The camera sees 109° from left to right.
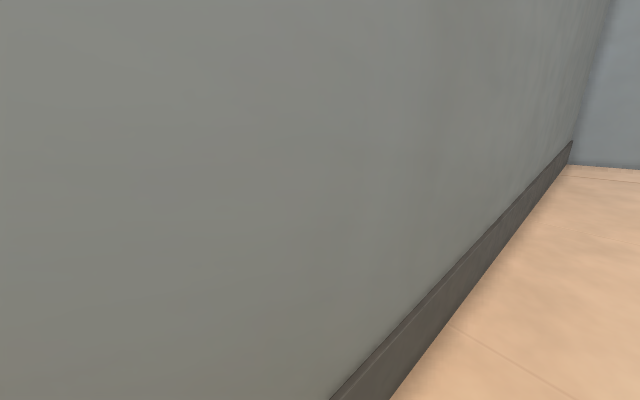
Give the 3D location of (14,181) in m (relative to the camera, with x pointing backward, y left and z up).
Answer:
(-0.086, 0.114, 0.007)

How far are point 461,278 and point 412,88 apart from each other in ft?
1.269

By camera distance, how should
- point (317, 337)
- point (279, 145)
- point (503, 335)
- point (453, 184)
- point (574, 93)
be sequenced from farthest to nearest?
1. point (574, 93)
2. point (503, 335)
3. point (453, 184)
4. point (317, 337)
5. point (279, 145)

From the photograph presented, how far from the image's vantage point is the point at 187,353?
0.472 feet

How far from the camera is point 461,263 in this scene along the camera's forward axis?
434 millimetres

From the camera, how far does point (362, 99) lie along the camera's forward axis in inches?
7.46

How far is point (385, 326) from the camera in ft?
1.015

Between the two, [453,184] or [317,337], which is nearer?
[317,337]

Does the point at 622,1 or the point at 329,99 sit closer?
the point at 329,99

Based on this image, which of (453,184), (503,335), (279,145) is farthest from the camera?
(503,335)

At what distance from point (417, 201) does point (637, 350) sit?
46.6 cm

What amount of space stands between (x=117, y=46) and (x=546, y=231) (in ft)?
3.187

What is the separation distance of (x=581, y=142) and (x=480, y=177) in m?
1.210

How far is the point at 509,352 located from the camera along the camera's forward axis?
0.394 meters

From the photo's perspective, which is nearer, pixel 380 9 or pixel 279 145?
pixel 279 145

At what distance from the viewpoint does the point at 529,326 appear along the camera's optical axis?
16.96 inches

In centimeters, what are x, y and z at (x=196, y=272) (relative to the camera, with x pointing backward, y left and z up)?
(-13.6, 7.2, -4.3)

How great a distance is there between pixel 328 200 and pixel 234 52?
0.381 feet

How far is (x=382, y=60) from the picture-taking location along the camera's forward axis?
7.64 inches

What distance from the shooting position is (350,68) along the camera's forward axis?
17.4cm

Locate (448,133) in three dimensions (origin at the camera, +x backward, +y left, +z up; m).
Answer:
(-0.299, -0.166, 0.086)

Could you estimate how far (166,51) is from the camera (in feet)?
0.346

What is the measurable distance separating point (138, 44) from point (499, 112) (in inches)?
19.72
